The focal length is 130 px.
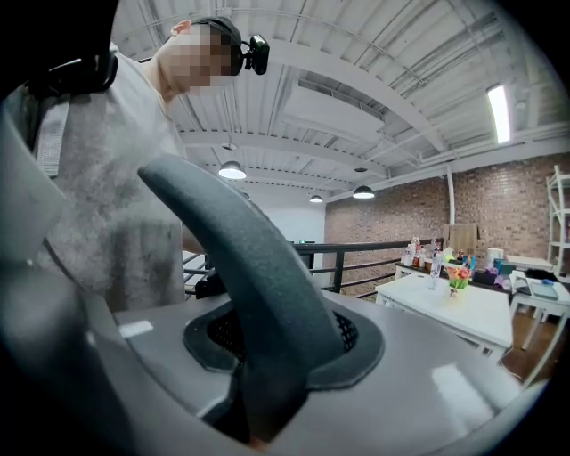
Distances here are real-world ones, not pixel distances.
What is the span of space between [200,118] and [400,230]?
211.66 inches

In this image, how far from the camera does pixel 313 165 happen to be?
3.966 meters

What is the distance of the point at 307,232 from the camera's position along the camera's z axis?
21.708 ft

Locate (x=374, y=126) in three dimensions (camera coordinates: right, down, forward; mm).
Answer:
(1354, -1513, 1568)

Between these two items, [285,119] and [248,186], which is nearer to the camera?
[285,119]

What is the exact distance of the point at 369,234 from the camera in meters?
4.253

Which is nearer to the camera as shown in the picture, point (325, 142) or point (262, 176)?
point (325, 142)

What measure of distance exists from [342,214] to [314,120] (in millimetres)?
4668

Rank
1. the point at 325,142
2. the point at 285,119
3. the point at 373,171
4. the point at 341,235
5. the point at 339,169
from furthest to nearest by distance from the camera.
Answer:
the point at 341,235
the point at 339,169
the point at 373,171
the point at 325,142
the point at 285,119

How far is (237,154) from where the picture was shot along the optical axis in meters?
3.422

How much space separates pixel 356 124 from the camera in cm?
162.4

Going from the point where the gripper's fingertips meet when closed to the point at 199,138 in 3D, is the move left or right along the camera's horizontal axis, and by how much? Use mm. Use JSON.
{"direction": "left", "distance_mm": 1811}

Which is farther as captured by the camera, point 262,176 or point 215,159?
point 262,176

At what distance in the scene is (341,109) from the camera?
1.388 metres

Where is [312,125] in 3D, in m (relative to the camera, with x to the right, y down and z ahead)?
(0.403, -1.540, 1.787)

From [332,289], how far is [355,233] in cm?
435.1

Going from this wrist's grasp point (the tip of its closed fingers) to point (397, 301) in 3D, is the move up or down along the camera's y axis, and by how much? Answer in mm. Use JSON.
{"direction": "down", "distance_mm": 371}

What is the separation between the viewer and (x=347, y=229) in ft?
17.545

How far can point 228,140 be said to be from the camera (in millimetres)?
2408

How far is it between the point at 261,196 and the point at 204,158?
2908 millimetres

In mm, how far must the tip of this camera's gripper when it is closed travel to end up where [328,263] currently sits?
7119

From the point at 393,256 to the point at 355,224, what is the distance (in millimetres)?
1886

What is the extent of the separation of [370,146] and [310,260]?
6257mm

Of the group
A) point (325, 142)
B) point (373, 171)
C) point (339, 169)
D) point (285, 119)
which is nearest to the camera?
point (285, 119)

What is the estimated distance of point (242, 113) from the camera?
1879mm

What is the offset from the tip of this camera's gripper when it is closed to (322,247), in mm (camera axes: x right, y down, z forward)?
(317, 136, 996)

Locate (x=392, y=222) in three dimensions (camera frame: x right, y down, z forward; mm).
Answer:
(3136, -74, 3378)
